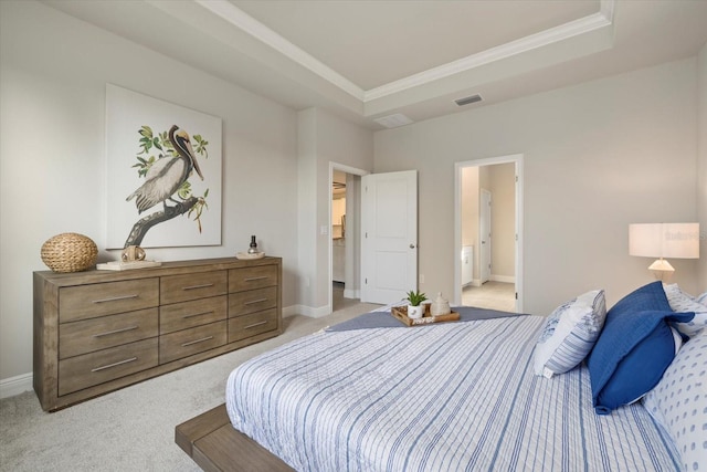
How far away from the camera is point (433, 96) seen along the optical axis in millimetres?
3793

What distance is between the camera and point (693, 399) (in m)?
0.79

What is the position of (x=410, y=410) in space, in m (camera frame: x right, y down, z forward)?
(0.18, 0.56, 1.00)

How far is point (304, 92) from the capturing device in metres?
3.65

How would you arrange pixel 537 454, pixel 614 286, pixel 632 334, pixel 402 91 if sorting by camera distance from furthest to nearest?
pixel 402 91
pixel 614 286
pixel 632 334
pixel 537 454

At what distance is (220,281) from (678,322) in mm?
2922

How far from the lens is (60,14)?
2.32m

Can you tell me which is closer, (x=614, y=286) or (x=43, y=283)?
(x=43, y=283)

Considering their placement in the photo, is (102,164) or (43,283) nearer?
(43,283)

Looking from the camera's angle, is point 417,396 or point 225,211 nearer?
point 417,396

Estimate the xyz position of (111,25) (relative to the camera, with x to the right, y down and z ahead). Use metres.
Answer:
(-1.94, -1.68, 2.48)

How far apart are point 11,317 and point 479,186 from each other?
6.69m

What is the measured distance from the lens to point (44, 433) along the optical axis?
1741mm

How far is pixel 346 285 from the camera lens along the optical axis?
18.1ft

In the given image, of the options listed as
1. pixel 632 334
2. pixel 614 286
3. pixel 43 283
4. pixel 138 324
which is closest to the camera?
pixel 632 334

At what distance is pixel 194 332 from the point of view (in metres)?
2.66

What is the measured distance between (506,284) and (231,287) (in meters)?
5.83

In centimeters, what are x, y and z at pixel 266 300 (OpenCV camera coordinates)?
(-91, 67, 326)

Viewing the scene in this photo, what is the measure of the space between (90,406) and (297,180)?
122 inches

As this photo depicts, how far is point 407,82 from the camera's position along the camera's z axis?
3.94 meters

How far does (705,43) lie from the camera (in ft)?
8.79

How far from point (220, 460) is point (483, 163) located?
4165mm

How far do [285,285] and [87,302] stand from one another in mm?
2279
